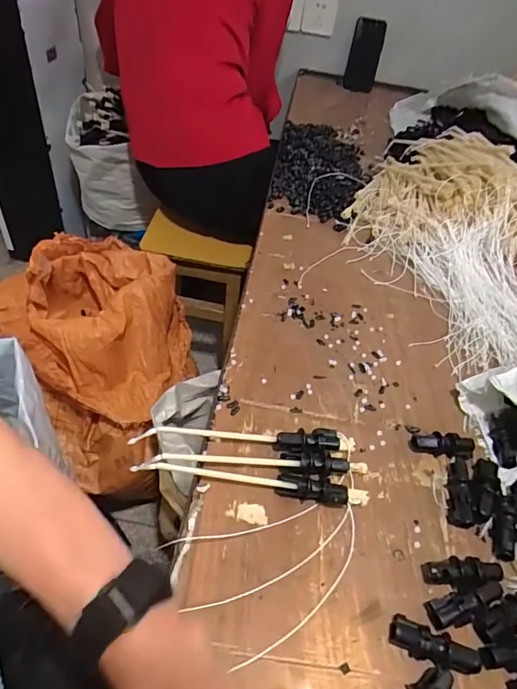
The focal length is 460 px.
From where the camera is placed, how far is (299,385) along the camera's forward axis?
53.6 cm

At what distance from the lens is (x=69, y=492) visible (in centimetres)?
28.1

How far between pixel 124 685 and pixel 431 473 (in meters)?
0.35

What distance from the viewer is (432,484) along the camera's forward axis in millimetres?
476

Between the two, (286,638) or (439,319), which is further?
(439,319)

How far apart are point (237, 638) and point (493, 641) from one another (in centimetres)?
20.5

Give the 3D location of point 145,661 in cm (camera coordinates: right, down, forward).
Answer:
(-5.8, 16.2, 23.7)

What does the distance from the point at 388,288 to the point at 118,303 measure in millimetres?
447

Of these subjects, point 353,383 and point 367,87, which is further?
point 367,87

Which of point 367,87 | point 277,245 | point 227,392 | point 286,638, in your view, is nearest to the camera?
point 286,638

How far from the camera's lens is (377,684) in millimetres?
353

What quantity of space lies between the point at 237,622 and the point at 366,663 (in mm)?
105

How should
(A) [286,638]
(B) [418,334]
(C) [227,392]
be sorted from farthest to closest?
1. (B) [418,334]
2. (C) [227,392]
3. (A) [286,638]

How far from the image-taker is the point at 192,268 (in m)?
1.02

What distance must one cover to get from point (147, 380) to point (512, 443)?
595 mm

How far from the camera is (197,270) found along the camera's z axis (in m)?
1.03

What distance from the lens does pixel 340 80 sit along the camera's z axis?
1320mm

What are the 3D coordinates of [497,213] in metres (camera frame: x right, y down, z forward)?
(0.363, -0.200, 0.708)

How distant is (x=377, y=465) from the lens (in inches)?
18.94

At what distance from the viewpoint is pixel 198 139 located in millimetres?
1056

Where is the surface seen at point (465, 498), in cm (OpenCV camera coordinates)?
(19.8, 14.8, 44.5)

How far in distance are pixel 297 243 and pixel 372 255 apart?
119mm

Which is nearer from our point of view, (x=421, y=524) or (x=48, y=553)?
(x=48, y=553)
